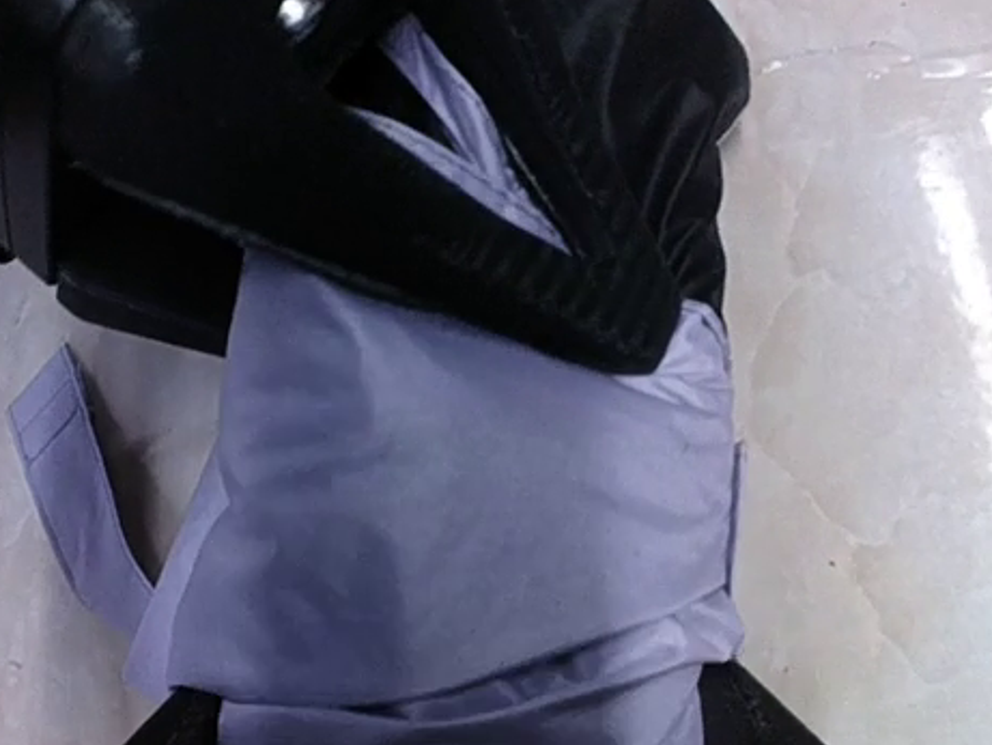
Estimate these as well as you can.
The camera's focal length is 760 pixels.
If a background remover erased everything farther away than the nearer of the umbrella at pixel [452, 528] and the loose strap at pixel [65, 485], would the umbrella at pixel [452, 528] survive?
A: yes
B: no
A
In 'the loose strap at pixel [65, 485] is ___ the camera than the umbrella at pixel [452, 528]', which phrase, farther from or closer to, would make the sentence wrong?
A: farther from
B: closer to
B
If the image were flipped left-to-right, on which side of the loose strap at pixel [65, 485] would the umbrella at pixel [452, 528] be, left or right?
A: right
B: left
B
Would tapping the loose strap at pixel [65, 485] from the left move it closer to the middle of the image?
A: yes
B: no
A
